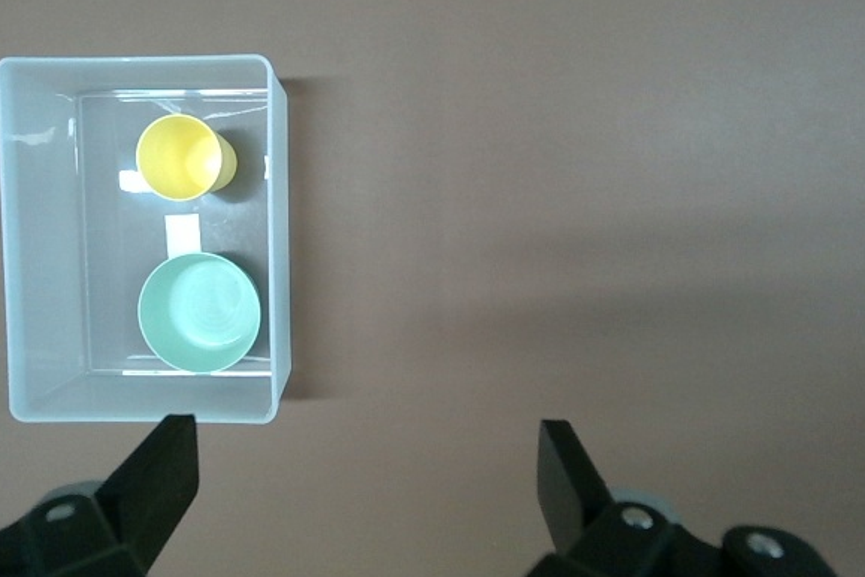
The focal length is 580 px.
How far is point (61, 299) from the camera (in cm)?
58.2
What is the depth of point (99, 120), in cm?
59.8
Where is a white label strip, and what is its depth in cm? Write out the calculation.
Pixel: (181, 226)
Endpoints: (181, 214), (184, 253)
Size in the image = √((184 − 181)² + (253 − 214)²) = 39 px
Physical size ≈ 4.1 cm
Depth = focal length × physical size ÷ size in the image = 580 × 4.1 ÷ 39 = 61.0 cm
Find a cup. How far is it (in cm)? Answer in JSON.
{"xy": [184, 159], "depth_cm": 57.9}
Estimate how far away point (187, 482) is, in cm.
14.4
